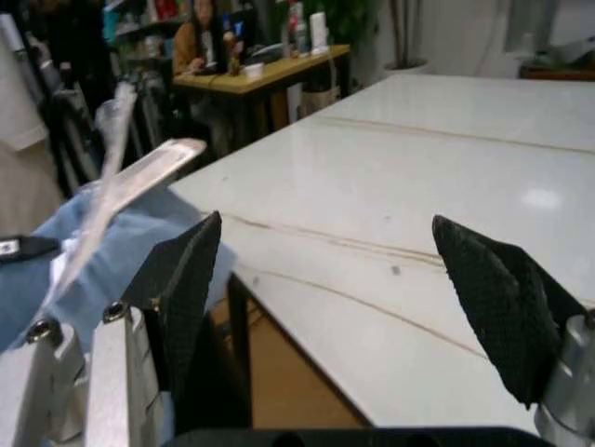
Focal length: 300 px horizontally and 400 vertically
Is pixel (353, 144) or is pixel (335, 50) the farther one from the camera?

Pixel (335, 50).

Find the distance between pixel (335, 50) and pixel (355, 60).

About 1.4 m.

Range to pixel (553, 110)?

About 0.6 m.

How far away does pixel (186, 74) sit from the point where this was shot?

About 2.0 m.

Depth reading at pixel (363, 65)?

About 2.9 m.

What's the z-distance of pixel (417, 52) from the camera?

About 2.4 m.

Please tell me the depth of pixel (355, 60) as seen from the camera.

About 3.0 m.

